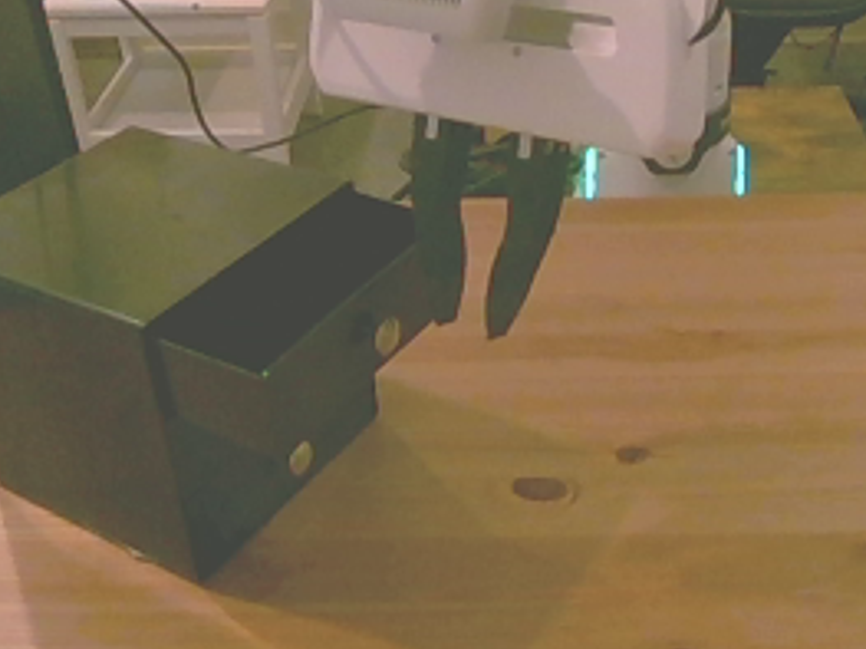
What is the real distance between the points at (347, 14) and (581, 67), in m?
0.132
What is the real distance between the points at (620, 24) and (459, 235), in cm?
14.2
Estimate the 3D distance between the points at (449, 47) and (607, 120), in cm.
8.8
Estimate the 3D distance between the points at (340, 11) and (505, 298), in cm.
15.7
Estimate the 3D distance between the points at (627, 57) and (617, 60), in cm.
0.5
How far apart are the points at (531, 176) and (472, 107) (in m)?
0.041
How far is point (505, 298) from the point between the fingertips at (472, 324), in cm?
3.4
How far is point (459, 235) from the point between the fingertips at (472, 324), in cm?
4.3
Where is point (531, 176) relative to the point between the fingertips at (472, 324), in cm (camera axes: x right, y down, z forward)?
2.6, -6.6, -4.8
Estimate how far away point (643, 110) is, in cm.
52.2
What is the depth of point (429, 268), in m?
0.611
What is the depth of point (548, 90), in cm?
54.7
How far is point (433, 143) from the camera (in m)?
0.598
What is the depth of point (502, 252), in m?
0.584
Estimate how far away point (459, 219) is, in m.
0.615
